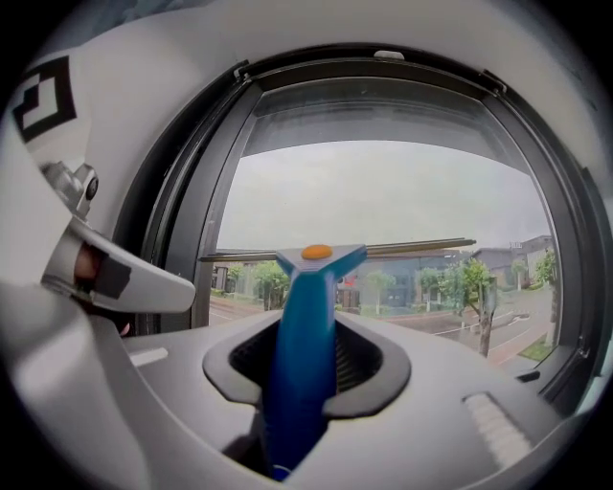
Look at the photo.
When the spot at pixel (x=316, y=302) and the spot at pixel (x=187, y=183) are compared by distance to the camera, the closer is the spot at pixel (x=316, y=302).
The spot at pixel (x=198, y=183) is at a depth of 19 centimeters.
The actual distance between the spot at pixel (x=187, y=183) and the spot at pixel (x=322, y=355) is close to 26 centimeters.
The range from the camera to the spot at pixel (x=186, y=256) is 17 centimeters.
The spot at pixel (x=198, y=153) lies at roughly 18 centimeters from the camera.
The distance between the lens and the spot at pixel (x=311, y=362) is 6 centimeters.
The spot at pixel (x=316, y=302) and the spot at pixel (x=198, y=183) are 25 centimeters apart.
